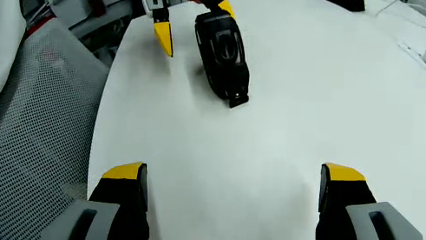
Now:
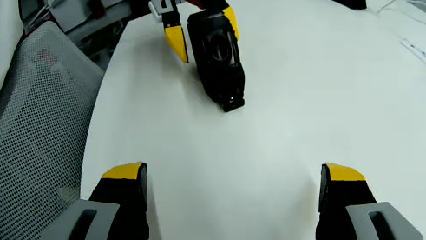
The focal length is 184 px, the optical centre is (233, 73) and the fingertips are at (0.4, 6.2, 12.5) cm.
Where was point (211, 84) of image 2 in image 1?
[218, 82]
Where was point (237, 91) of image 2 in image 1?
[242, 88]
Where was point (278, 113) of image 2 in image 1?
[280, 111]
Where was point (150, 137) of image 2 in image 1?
[157, 134]
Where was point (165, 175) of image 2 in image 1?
[167, 175]
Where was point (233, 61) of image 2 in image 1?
[239, 59]
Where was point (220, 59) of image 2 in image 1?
[228, 58]
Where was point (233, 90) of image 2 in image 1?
[239, 87]
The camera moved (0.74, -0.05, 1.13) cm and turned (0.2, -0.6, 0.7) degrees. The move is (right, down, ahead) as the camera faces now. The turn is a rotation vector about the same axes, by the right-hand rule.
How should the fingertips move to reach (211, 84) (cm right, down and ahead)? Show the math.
In image 1: (218, 82)
Lens distortion: small
Without the rotation = (218, 82) rotated by (-0.2, 0.6, -0.7) degrees = (220, 83)
Disparity in x = 220 - 211 = 9 px, too small to triangulate
Depth by eye ≈ 19.2 cm
Right of the camera = (x - centre x) · depth / focal length = (211 - 233) · 19.2 / 184 = -2.3 cm
Down from the camera = (y - centre y) · depth / focal length = (84 - 73) · 19.2 / 184 = 1.1 cm
Offset = (right, down, depth) - fingertips = (-2.3, 1.1, 19.2) - (0.4, 6.2, 12.5) = (-2.7, -5.1, 6.7) cm
Between the fingers? no
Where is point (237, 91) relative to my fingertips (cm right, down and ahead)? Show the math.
In image 1: (242, 88)
Lens distortion: small
Without the rotation = (242, 88) rotated by (-0.2, 0.6, -0.7) degrees = (244, 89)
Disparity in x = 244 - 237 = 7 px, too small to triangulate
Depth by eye ≈ 19.2 cm
Right of the camera = (x - centre x) · depth / focal length = (237 - 233) · 19.2 / 184 = 0.4 cm
Down from the camera = (y - centre y) · depth / focal length = (91 - 73) · 19.2 / 184 = 1.9 cm
Offset = (right, down, depth) - fingertips = (0.4, 1.9, 19.2) - (0.4, 6.2, 12.5) = (0.0, -4.3, 6.7) cm
Between the fingers? no
